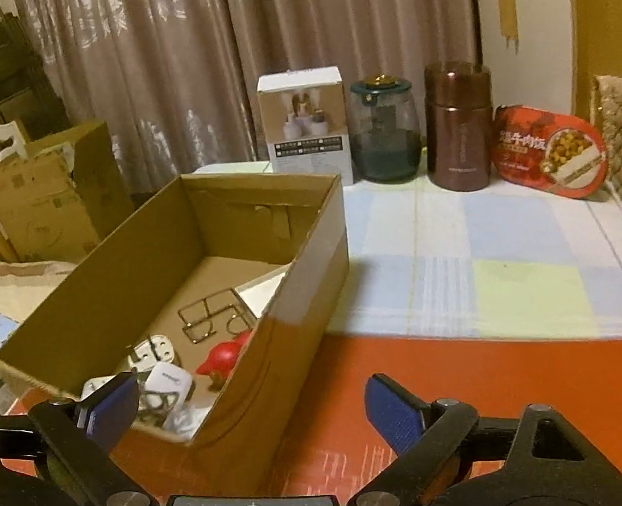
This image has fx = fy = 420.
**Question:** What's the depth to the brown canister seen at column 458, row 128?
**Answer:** 24 in

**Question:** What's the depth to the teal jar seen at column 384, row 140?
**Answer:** 26 in

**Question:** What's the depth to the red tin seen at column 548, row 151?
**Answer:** 24 in

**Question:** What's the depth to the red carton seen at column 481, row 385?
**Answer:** 14 in

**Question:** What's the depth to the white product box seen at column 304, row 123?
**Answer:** 26 in

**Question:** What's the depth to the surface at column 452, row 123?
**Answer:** 24 in

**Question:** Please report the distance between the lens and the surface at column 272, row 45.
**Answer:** 57 in

